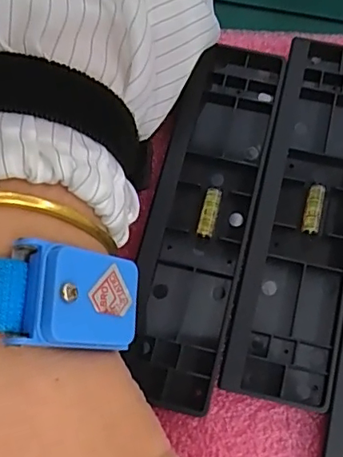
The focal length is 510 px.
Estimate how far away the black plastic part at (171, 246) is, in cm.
21.5
